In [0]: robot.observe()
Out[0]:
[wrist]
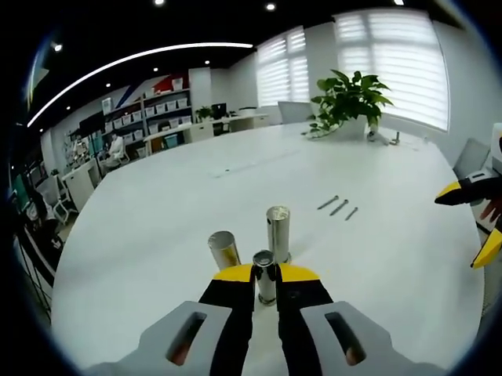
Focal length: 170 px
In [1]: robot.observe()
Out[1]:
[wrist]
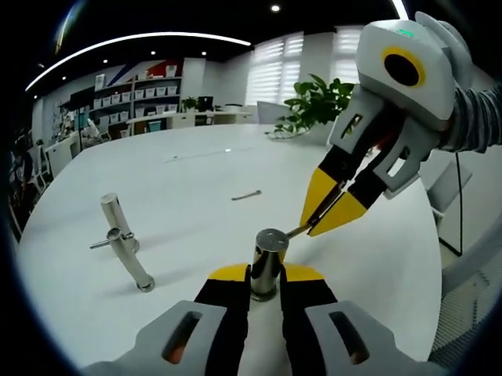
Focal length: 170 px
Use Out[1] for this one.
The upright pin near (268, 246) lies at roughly 9 centimetres from the camera.
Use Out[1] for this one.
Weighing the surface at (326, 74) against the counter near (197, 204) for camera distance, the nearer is the counter near (197, 204).
